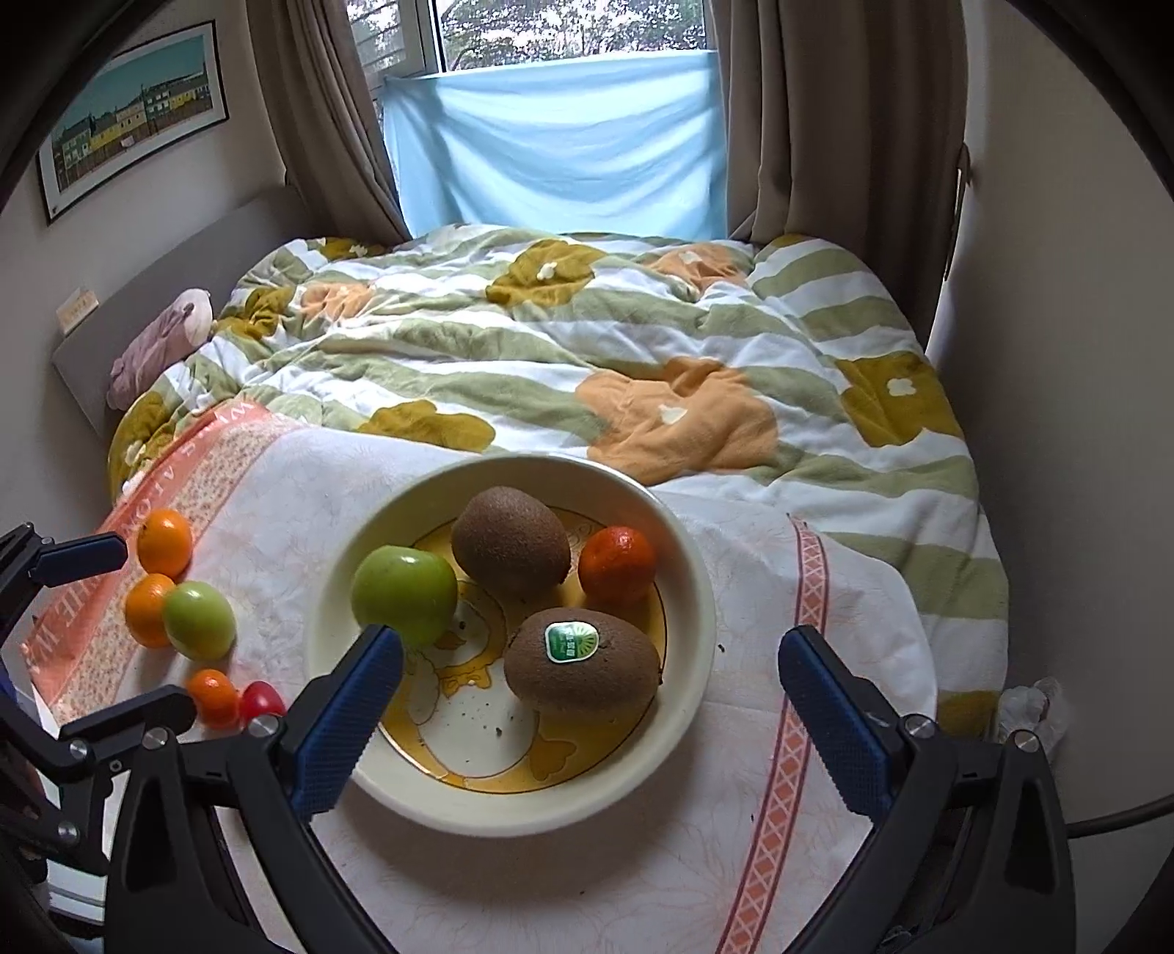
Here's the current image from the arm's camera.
**Question:** Suppose the picture is drawn on a screen starting at its top row. Which shows up first, the red tomato at (258, 697) or the brown kiwi at (511, 544)?
**Answer:** the brown kiwi

**Question:** If the wrist rolled 180 degrees so the camera is upside down, would the red tomato at (258, 697) show up to the right or left of the brown kiwi at (511, 544)?
**Answer:** right

**Question:** Which side of the red tomato at (258, 697) would you tap to send it toward the middle of the picture, left or right?
**Answer:** left

